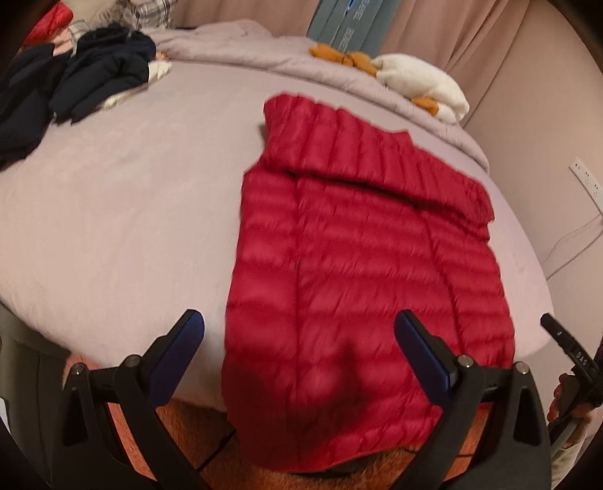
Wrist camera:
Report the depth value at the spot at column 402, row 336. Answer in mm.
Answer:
98 millimeters
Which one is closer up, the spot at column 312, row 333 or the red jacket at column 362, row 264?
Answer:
The spot at column 312, row 333
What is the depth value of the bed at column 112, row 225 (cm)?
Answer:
16.2 centimeters
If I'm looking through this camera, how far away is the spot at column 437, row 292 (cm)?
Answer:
22.5 centimeters
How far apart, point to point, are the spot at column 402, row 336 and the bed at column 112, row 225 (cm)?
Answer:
24.2 centimeters
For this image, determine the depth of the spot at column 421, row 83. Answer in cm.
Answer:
69.0 centimeters
